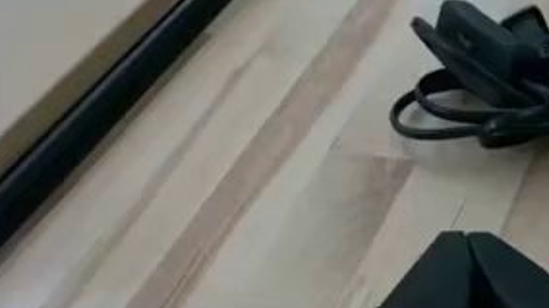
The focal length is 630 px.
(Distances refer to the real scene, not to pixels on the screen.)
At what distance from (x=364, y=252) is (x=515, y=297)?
0.16 m

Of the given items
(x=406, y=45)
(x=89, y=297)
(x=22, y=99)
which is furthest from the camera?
(x=22, y=99)

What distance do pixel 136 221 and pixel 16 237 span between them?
2.81 inches

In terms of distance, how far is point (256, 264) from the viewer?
255 mm

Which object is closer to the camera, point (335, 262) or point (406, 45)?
point (335, 262)

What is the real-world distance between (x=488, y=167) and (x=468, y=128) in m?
0.02

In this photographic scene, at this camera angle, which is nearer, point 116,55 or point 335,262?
point 335,262

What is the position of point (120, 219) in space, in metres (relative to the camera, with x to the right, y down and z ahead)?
(-0.070, 0.031, 0.316)

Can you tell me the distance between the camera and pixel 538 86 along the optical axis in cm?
21.2

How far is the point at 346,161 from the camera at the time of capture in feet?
0.89

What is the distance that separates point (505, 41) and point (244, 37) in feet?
0.65

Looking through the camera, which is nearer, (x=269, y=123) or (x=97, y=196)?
(x=269, y=123)

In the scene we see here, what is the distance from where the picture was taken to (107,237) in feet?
1.02

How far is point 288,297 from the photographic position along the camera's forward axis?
236 millimetres

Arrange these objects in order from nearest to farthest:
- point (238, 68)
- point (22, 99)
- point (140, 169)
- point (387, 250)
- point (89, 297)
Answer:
point (387, 250)
point (89, 297)
point (140, 169)
point (238, 68)
point (22, 99)

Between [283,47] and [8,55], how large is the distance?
0.24 metres

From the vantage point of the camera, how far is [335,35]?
34.5 centimetres

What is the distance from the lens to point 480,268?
8.5 cm

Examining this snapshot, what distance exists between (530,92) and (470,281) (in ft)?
0.50

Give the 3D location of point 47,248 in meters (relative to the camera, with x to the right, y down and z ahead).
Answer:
(-0.105, 0.045, 0.327)

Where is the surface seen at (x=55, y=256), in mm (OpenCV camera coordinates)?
(-100, 48, 320)

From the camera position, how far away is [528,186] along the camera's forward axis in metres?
0.22

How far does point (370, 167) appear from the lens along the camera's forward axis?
263 millimetres
